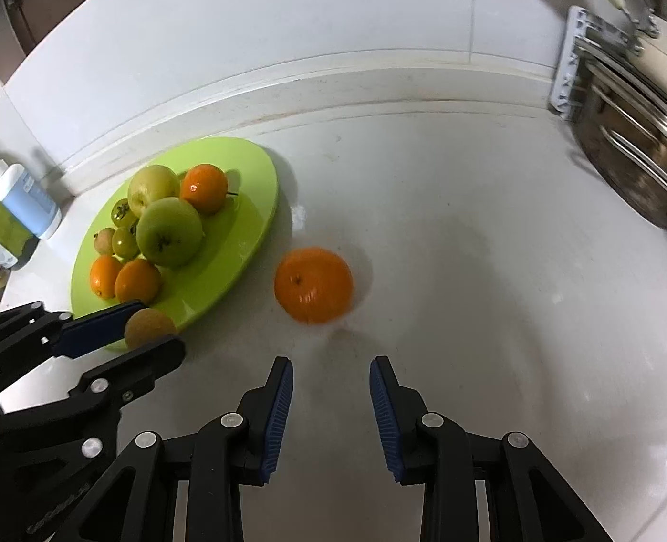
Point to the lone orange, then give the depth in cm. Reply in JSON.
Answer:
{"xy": [314, 285], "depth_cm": 14.4}

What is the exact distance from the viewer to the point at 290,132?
0.911ft

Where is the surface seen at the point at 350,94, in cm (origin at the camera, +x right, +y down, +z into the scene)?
(1.9, -19.4, 28.2)

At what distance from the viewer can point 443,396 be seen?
0.14 metres

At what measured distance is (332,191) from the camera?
0.22 m

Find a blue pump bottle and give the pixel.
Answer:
[24, 201]

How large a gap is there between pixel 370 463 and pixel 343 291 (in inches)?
3.56

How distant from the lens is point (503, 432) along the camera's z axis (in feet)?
0.40

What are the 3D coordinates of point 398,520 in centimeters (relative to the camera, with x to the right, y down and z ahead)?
(3.3, 12.5, 10.6)

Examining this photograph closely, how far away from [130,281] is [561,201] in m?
0.34

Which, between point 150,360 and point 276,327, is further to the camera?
point 276,327

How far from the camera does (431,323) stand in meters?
0.16

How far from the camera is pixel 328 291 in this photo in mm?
144

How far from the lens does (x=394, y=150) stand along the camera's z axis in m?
0.24

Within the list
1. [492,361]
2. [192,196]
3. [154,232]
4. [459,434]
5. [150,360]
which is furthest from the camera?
[192,196]

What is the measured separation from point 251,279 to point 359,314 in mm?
75

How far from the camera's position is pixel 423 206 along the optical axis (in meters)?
0.20

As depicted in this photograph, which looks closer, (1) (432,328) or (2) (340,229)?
(1) (432,328)

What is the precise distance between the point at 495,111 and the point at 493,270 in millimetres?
227
